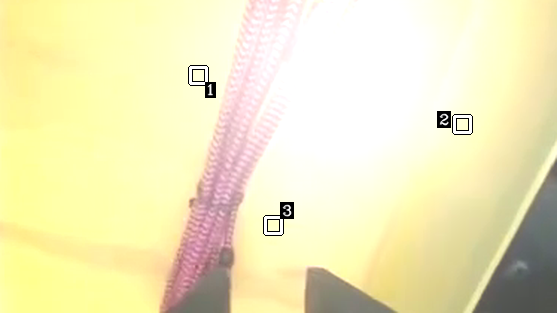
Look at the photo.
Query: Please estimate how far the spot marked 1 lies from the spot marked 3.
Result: roughly 0.070 m
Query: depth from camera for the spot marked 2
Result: roughly 0.194 m
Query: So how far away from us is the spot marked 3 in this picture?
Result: roughly 0.208 m
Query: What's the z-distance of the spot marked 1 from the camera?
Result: roughly 0.186 m
